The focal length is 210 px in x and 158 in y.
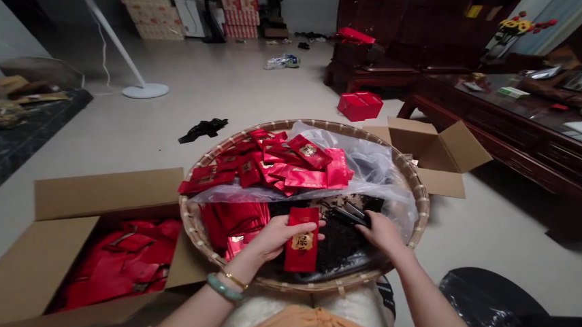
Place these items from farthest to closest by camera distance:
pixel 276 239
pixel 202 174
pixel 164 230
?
pixel 164 230 > pixel 202 174 > pixel 276 239

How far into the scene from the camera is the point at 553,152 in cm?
87.7

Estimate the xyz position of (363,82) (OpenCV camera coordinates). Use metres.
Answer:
(0.667, -0.988, 1.781)

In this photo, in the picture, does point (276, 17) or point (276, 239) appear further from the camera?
point (276, 17)

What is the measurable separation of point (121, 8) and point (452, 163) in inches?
183.17

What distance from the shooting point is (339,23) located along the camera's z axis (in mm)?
1778

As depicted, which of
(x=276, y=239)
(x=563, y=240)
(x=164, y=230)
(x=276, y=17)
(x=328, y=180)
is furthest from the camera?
(x=276, y=17)

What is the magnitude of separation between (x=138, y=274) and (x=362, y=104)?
5.532 feet

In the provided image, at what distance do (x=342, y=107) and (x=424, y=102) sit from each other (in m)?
0.63

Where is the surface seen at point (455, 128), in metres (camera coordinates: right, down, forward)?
(0.850, -0.237, 0.976)

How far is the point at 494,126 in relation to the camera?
1079mm

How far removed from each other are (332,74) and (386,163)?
1.91 meters

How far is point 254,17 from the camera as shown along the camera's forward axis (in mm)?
3602

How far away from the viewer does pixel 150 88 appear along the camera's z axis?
200.0 centimetres

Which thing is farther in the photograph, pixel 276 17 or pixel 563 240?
pixel 276 17

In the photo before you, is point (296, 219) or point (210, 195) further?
point (210, 195)

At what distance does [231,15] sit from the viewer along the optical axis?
12.310ft

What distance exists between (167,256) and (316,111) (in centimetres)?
150.7

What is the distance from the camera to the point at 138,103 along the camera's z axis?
6.783 feet

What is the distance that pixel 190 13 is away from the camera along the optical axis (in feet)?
11.28

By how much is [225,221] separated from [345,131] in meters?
0.56

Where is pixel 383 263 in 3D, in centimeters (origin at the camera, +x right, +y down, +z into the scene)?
(20.3, 28.0, 46.7)

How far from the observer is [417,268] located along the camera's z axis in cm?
38.3
